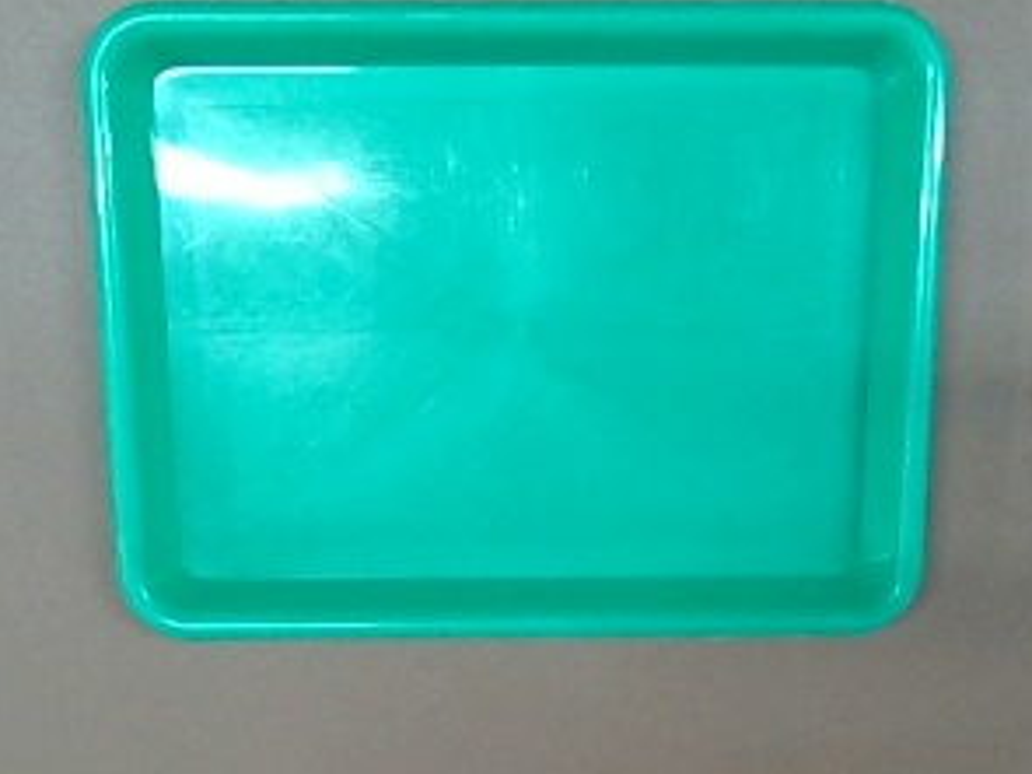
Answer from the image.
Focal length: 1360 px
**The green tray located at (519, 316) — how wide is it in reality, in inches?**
13.2 inches or so.

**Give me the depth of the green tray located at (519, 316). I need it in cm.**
Its depth is about 56.9 centimeters.

